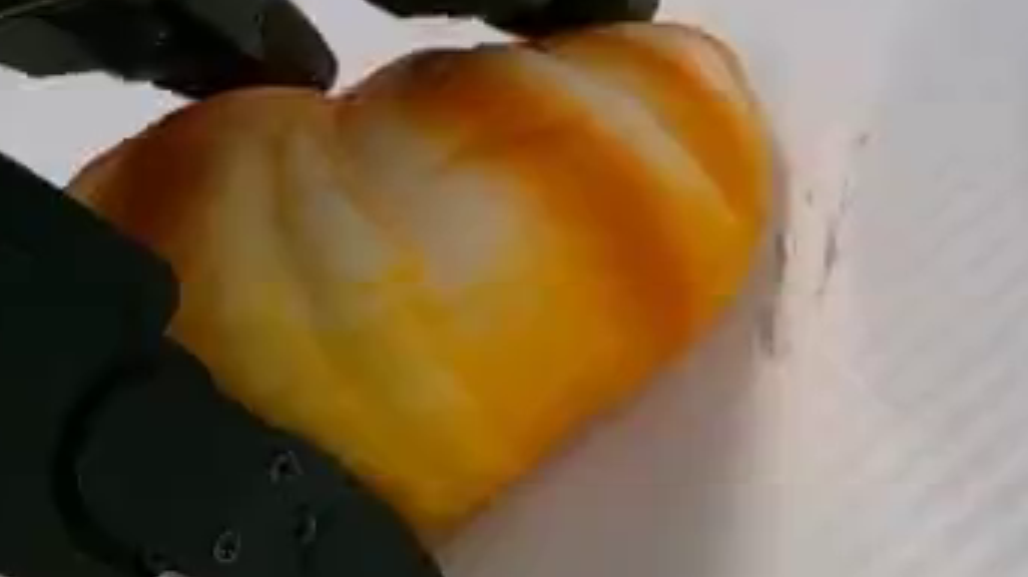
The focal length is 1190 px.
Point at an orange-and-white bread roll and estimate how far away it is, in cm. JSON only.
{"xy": [443, 262], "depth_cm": 13.4}
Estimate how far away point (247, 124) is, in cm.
14.0
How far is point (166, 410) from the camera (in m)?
0.101
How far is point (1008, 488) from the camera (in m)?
0.130
